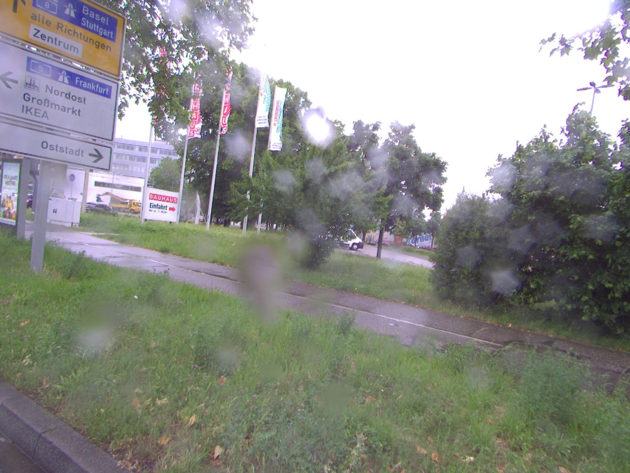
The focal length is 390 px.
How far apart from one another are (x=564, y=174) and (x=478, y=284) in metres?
2.99

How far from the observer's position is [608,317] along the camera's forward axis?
7.16 m

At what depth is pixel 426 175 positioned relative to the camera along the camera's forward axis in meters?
18.9

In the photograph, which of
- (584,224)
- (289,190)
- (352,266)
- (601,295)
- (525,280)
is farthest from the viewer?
(352,266)

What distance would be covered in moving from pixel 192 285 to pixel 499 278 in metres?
6.90

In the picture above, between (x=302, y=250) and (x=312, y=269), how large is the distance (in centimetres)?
75

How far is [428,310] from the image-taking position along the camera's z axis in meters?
8.96

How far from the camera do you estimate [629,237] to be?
678cm

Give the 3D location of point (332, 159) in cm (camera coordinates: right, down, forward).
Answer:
(59, -246, 1303)

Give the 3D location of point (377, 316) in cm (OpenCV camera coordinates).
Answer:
(126, 153, 766)

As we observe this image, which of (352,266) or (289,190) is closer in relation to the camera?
(289,190)

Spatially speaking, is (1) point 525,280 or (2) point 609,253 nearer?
(2) point 609,253

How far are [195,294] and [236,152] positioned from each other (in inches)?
1624

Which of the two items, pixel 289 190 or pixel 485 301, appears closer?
pixel 485 301

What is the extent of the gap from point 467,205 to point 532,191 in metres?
1.67

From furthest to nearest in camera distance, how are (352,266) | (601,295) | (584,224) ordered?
(352,266) > (601,295) > (584,224)

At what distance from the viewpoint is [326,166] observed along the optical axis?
12.9 m

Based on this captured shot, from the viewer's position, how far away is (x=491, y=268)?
30.2 ft

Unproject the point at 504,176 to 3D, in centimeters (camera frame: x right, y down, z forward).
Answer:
(488, -149, 973)

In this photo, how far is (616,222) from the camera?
23.3 feet

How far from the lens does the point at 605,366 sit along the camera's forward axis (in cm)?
574

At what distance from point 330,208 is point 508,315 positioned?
813cm

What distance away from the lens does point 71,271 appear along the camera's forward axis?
7222 millimetres
